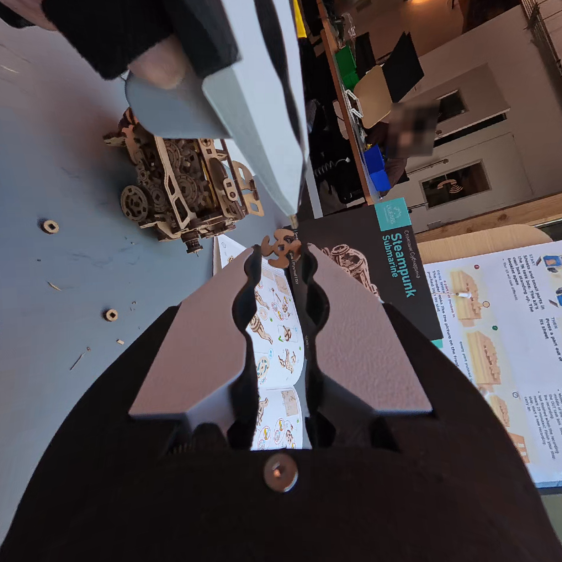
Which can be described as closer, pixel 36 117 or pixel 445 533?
pixel 445 533

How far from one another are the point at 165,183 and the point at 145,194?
0.101 feet

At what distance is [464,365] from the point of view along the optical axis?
1.273 feet

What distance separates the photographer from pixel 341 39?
2.230 metres

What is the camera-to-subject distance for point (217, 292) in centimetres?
10.2

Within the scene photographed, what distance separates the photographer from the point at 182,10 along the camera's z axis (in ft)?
0.229

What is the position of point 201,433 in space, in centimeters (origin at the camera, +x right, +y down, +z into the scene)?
(-1.6, 3.1, 6.0)

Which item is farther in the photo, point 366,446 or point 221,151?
point 221,151

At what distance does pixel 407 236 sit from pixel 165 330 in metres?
0.354

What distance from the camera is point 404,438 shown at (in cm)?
5.9

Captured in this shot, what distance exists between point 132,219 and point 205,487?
0.648ft

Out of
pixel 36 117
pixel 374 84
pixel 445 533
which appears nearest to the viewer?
pixel 445 533

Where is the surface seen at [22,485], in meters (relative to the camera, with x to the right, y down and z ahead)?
(-0.115, 0.091, 0.133)

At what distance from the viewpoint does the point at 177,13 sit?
0.071 m

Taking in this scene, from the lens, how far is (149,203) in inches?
7.76

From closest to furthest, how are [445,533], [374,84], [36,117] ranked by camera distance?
[445,533], [36,117], [374,84]

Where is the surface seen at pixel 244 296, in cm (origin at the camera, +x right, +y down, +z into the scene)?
(-1.3, 0.5, 10.2)

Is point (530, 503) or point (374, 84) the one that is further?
point (374, 84)

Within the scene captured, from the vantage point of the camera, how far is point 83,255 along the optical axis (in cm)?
17.7

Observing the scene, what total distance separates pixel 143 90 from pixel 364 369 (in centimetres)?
11.8

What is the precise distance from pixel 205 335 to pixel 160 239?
0.155 m

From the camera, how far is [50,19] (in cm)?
7.8

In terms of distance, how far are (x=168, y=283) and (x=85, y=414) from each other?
0.171 meters
